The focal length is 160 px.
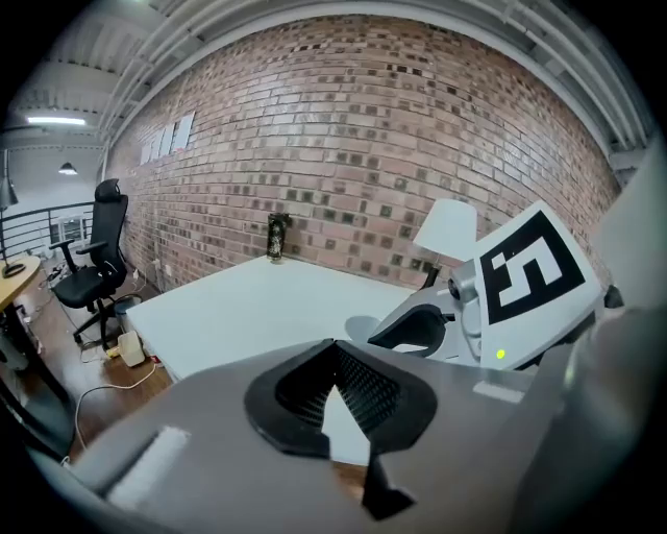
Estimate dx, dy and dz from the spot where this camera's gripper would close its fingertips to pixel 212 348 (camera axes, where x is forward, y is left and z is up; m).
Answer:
(0.089, 0.203, -0.082)

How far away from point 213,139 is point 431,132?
117.3cm

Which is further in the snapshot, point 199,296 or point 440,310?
point 199,296

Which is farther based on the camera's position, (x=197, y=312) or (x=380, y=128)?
(x=380, y=128)

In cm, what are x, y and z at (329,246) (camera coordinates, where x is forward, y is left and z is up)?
(68.3, 1.5, 8.1)

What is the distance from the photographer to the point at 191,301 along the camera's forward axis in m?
0.279

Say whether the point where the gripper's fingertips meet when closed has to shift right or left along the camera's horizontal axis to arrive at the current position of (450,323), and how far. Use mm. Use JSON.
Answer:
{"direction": "right", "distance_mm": 90}

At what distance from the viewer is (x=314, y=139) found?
57.9cm

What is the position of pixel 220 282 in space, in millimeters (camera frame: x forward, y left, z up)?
(390, 320, -49)

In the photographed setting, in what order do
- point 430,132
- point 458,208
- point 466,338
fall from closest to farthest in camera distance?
point 466,338, point 458,208, point 430,132

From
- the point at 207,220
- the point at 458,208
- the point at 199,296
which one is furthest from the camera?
the point at 207,220

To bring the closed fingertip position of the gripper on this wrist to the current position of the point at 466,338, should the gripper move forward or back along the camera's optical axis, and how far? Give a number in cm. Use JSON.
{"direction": "back", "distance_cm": 2.4}

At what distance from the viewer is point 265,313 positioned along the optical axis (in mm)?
323

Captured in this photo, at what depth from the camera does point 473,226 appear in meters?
0.388

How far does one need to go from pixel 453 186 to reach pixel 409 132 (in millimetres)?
287

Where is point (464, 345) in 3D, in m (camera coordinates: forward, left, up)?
(0.087, -0.095, -0.059)

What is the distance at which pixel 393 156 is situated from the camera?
54.0 cm

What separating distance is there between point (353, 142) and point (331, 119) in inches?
6.14

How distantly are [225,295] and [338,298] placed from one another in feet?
0.999

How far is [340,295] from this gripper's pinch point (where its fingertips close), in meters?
0.373

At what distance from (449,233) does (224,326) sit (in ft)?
2.008

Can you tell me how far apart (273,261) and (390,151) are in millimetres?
665

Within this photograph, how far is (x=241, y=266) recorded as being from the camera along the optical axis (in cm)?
52.2

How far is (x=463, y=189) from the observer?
50.8 cm

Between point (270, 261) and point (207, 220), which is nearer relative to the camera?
point (270, 261)

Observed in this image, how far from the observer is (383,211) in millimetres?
603

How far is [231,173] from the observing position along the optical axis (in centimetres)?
69.1
